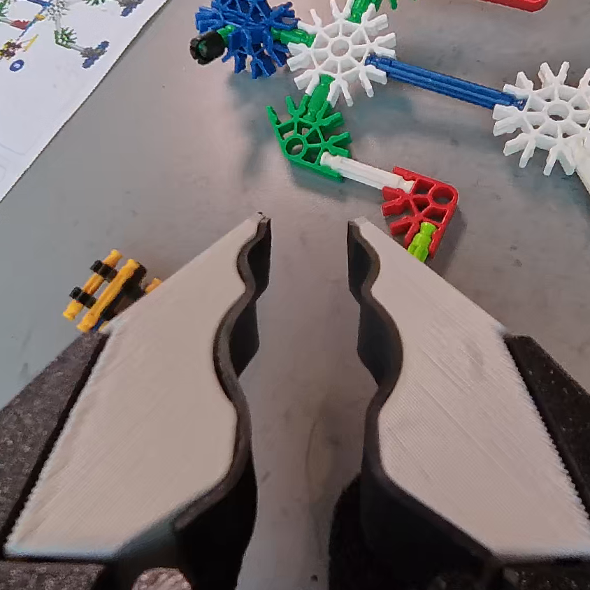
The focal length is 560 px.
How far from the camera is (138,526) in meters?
0.067

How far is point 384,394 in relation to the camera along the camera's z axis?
103 mm

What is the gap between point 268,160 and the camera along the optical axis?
0.204 metres

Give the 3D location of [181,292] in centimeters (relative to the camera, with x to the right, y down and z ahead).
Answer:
(-2.1, -0.1, 10.7)

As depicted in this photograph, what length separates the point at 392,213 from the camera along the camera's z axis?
0.598 feet

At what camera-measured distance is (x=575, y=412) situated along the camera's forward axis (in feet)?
0.264

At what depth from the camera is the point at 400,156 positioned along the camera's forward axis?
19.2cm

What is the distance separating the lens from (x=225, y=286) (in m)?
0.109

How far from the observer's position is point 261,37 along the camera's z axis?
0.650ft

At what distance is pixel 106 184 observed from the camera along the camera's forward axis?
0.216 metres
